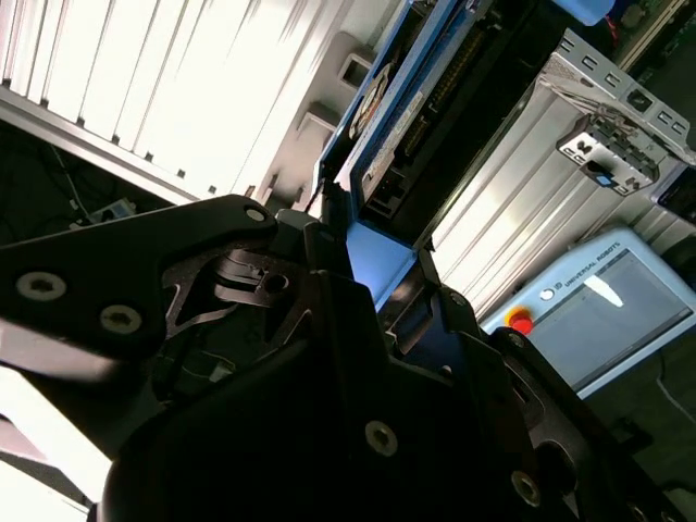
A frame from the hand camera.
| sensor-to-disk seen at [401, 120] distance | 0.14 m. |
| the spot at [580, 236] z distance from camera | 0.56 m. |
| depth reading for the spot at [195, 140] | 0.49 m. |
| distant one of the spot at [75, 88], the spot at [327, 283] | The spot at [75, 88]. |
| farther from lens, the spot at [476, 346] or the spot at [260, 100] | The spot at [260, 100]. |
| the spot at [657, 33] depth (from camera) | 0.42 m. |
